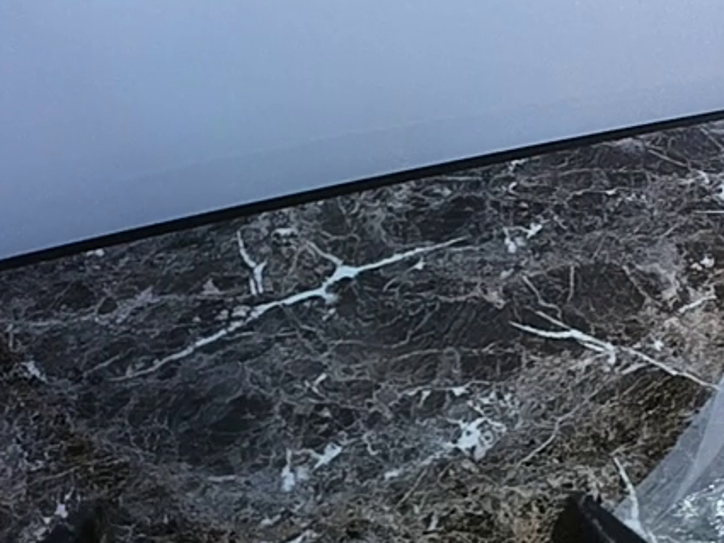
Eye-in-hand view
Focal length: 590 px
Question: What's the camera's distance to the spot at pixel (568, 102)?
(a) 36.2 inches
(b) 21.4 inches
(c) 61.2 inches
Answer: (b)

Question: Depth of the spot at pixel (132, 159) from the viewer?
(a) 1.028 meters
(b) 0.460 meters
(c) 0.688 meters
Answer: (b)

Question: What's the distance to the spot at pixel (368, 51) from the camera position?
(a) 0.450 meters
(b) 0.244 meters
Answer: (a)

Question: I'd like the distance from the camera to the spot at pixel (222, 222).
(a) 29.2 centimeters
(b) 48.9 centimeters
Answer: (b)

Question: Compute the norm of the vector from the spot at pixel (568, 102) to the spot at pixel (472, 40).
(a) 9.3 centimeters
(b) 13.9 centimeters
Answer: (b)

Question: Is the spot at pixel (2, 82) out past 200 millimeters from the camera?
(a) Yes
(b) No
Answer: (a)

